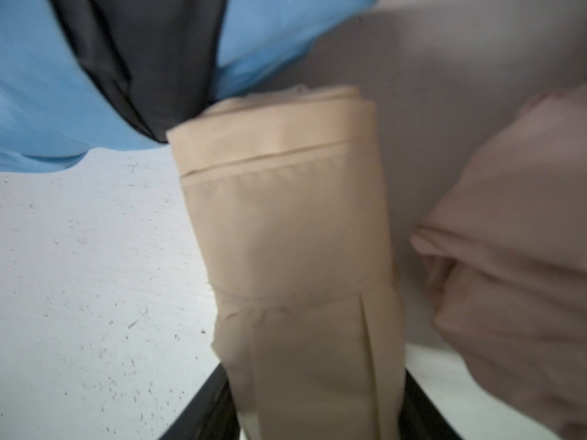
Q1. which one is more distant pixel (390, 348) or pixel (160, 164)
A. pixel (390, 348) B. pixel (160, 164)
A1. B

Q2. How far is pixel (63, 50) from where the picture was taken?
A. 0.057 m B. 0.041 m
A2. A

Q3. depth from camera for pixel (502, 414)
A. 0.097 m B. 0.061 m C. 0.153 m D. 0.241 m
A3. A

Q4. From the camera, how far is pixel (62, 141)?
A. 0.090 m B. 0.175 m
A4. A

Q5. Pixel (62, 141) and pixel (390, 348): distance?
A. 0.122 m B. 0.073 m C. 0.203 m
A5. A

Q6. Estimate the distance from the camera to pixel (379, 36).
A. 0.055 m B. 0.080 m
A6. B

